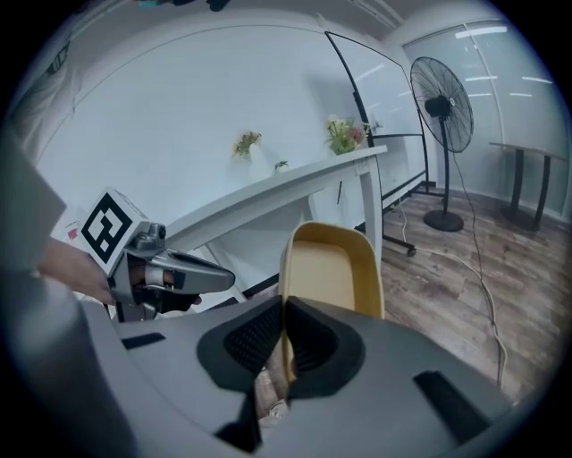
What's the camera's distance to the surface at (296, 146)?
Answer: About 84.2 centimetres from the camera.
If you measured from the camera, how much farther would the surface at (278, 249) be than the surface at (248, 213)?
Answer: Around 72.1 centimetres deeper.
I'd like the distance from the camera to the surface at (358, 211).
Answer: It's roughly 123.3 centimetres from the lens.
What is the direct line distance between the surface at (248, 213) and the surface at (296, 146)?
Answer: Estimated: 78.9 centimetres.
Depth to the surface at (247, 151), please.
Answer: Its depth is about 68.8 centimetres.
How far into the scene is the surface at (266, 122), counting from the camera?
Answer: Looks like 72.7 centimetres.
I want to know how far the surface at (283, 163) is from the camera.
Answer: About 77.3 centimetres.
